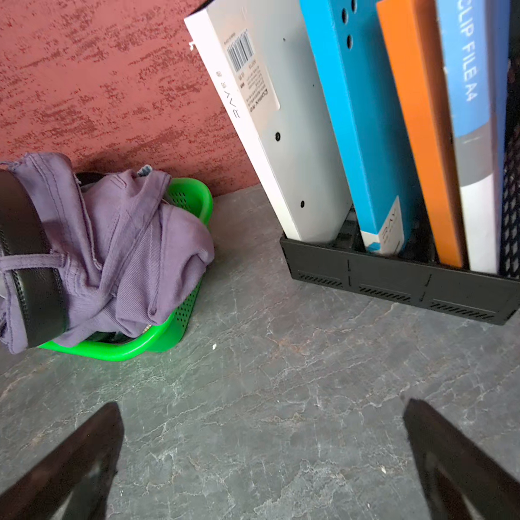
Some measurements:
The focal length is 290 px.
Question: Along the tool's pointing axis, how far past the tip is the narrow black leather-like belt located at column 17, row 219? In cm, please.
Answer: 20.2

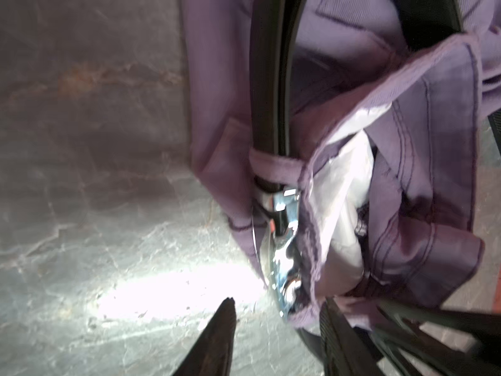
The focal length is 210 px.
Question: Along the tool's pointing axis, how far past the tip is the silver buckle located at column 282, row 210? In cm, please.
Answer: 3.1

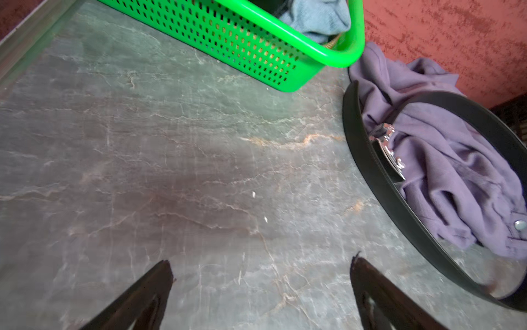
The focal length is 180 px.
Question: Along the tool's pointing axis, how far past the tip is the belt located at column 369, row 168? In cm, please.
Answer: 17.5

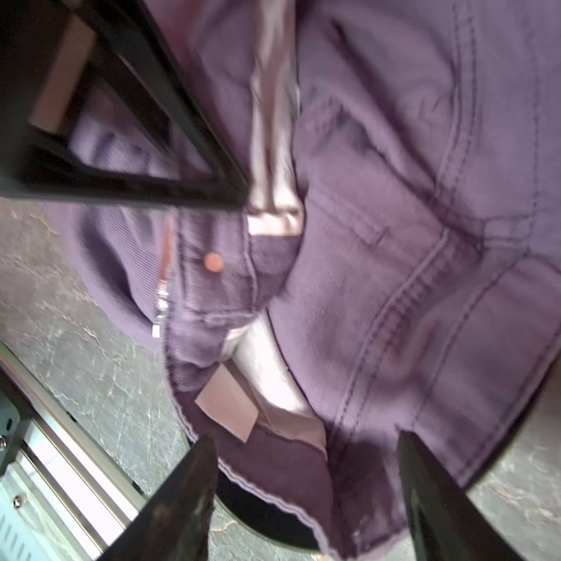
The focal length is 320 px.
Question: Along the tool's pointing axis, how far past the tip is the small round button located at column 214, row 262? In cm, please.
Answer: 6.4

